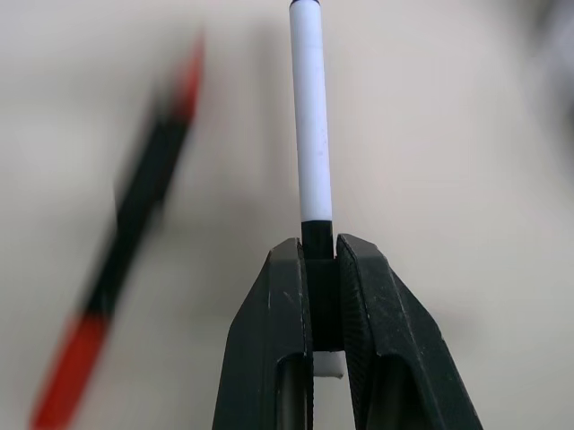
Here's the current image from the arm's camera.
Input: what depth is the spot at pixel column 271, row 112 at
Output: approximately 13.9 centimetres
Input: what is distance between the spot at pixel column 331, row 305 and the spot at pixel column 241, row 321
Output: approximately 2.6 centimetres
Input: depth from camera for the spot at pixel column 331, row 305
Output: approximately 8.5 centimetres
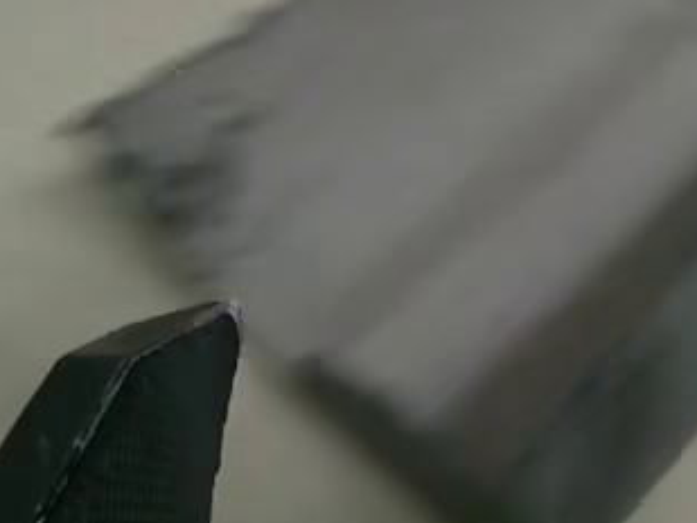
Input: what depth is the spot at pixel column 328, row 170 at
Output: approximately 20.0 centimetres
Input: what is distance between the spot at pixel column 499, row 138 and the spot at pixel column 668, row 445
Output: approximately 9.0 centimetres
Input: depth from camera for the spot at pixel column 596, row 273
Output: approximately 18.0 centimetres
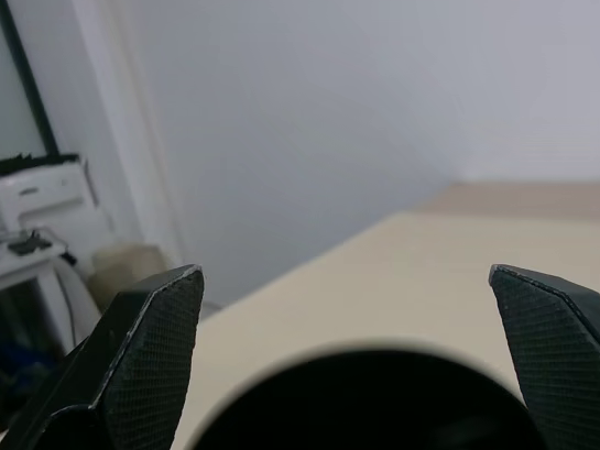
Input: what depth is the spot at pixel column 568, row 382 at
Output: approximately 7.1 centimetres
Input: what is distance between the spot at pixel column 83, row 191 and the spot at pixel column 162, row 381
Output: approximately 152.5 centimetres
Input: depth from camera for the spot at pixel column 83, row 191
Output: approximately 143.1 centimetres
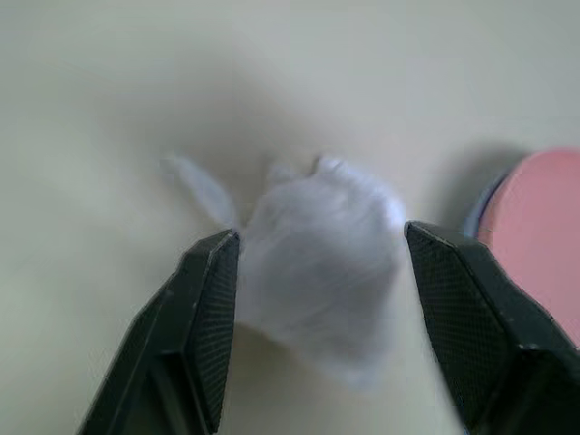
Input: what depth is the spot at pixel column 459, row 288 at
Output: approximately 6.9 centimetres
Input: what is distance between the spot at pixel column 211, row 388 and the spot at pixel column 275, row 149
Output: approximately 11.6 centimetres
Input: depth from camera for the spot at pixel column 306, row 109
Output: approximately 18.2 centimetres
